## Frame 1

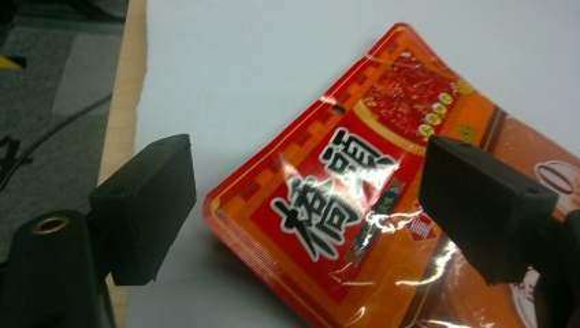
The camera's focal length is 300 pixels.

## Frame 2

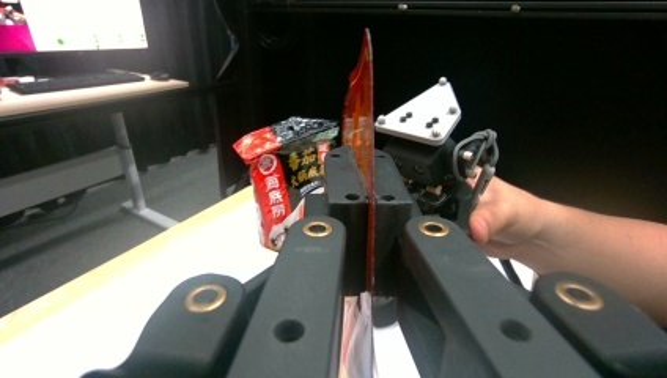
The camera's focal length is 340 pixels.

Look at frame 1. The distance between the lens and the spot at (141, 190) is 6.9 cm.
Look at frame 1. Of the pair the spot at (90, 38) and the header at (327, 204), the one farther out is the spot at (90, 38).
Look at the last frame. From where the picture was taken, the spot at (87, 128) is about 191.6 cm away.
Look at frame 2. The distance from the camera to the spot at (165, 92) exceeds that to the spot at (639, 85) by 46.9 cm.
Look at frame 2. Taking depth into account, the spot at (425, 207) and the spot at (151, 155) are 248.9 cm apart.
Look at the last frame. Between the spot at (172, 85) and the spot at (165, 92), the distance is 12.0 cm.
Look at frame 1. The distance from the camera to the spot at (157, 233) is 7.6 cm.
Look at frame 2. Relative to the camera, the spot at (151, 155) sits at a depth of 234.5 cm.
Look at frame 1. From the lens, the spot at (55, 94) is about 93.3 cm away.
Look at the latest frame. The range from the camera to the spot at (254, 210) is 65.9 cm.
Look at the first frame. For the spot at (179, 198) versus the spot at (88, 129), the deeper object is the spot at (88, 129).
